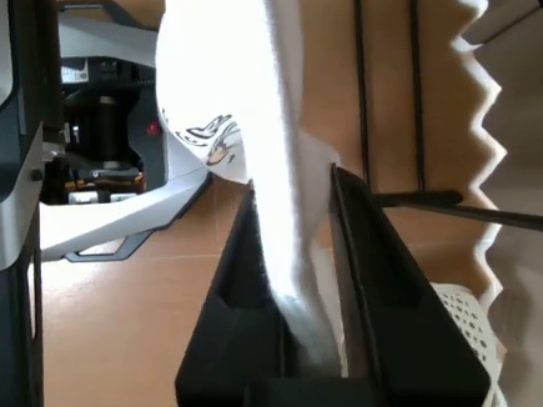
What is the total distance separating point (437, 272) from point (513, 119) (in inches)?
19.04

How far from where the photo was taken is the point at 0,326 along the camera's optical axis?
0.298 meters

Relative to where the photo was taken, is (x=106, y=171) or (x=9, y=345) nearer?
(x=9, y=345)

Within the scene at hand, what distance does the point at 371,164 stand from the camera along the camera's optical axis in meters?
1.139

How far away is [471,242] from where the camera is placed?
3.858 ft

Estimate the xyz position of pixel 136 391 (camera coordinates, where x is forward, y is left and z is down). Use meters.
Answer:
(1.186, 0.396, 0.554)

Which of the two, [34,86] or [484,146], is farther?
[484,146]

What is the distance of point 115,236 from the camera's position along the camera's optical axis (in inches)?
35.98

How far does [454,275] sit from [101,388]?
1096mm

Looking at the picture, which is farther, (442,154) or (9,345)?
(442,154)

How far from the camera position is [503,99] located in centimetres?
112.7

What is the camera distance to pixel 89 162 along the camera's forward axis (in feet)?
3.006

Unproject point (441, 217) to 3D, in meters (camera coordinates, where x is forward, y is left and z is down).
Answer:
(1.172, -0.503, 0.042)

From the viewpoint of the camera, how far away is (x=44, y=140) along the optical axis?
1.288 ft

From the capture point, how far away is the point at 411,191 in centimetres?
114.6

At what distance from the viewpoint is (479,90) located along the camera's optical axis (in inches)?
44.72

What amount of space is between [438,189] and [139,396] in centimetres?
107.0

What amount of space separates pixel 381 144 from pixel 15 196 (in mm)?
983

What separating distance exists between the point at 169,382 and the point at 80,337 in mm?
289

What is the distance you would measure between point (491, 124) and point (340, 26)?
20.65 inches

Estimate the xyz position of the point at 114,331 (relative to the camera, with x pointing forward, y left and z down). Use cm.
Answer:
(117.1, 45.5, 37.2)
